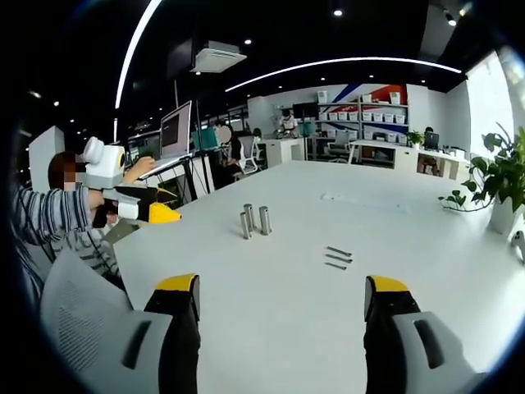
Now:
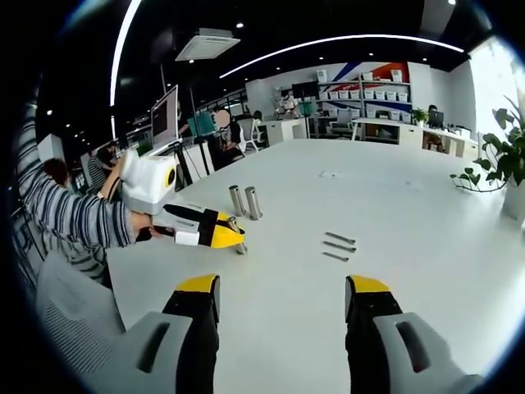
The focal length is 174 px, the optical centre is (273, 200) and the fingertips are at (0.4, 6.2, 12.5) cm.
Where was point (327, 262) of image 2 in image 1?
[329, 271]
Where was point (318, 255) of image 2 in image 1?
[321, 265]
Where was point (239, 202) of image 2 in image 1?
[251, 218]
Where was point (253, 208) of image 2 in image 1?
[265, 224]
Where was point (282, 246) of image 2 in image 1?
[290, 258]
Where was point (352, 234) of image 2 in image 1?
[349, 248]
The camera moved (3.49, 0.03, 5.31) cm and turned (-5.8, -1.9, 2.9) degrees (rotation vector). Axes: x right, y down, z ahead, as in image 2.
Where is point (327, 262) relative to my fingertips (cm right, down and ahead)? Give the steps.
Match in image 1: (329, 271)
Lens distortion: too large to triangulate
Depth: about 22.4 cm
Right of the camera: about 7.6 cm
Down from the camera: about 8.6 cm
Offset = (right, down, depth) - fingertips = (7.6, 8.6, 22.4) - (0.4, 6.2, 12.5) = (7.2, 2.4, 9.9) cm
Between the fingers? no
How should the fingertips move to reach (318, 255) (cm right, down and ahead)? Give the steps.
Match in image 1: (321, 265)
Lens distortion: too large to triangulate
Depth: about 23.9 cm
Right of the camera: about 6.6 cm
Down from the camera: about 8.0 cm
Offset = (right, down, depth) - fingertips = (6.6, 8.0, 23.9) - (0.4, 6.2, 12.5) = (6.2, 1.8, 11.4) cm
Between the fingers? no
